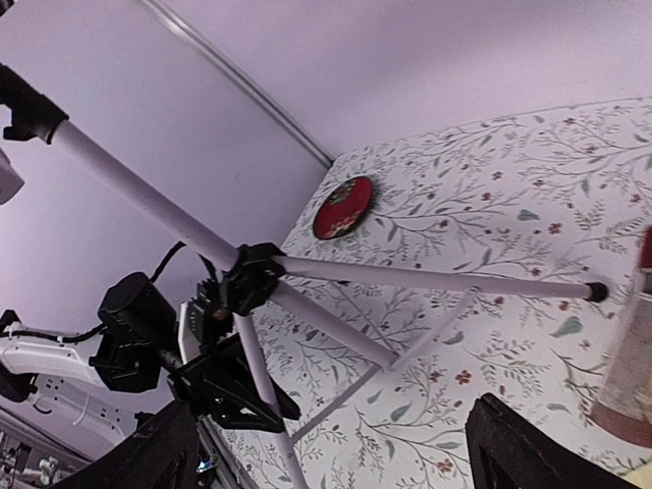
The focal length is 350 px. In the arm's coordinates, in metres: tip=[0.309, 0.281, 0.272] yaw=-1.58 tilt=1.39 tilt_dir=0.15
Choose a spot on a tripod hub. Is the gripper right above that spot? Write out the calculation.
Tripod hub: at (250, 277)
Spot straight below the gripper: (534, 475)
Gap right in the picture ≈ -0.084 m
Gap up in the picture ≈ 0.128 m
Picture right, in the arm's axes = (cos(yaw), sin(yaw)) = (cos(-1.58), sin(-1.58)) = (-0.009, -1.000)
Picture up, in the arm's axes = (-sin(yaw), cos(yaw)) = (1.000, -0.009)
Move = gap right · picture right + gap up · picture up = -0.084 · (-0.009, -1.000) + 0.128 · (1.000, -0.009) = (0.129, 0.083) m
New position = tip + move = (0.309, 0.281) + (0.129, 0.083) = (0.438, 0.364) m
Distance to move = √(0.129² + 0.083²) = 0.153 m
Lined up (within 0.02 m)? 0.153 ≥ 0.02, so no
